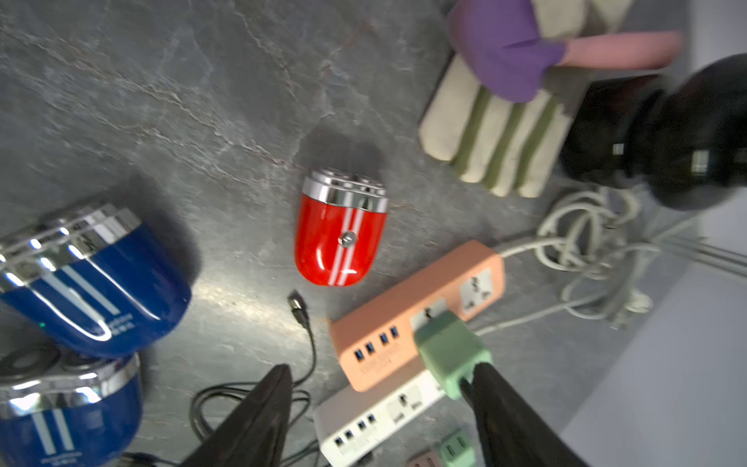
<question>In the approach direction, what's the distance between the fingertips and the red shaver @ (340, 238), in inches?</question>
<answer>2.8in.</answer>
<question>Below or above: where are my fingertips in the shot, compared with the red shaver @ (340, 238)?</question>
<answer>Below.</answer>
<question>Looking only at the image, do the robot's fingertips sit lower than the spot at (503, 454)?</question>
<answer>No.</answer>
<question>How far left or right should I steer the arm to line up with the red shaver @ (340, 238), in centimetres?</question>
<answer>2.1cm left.</answer>
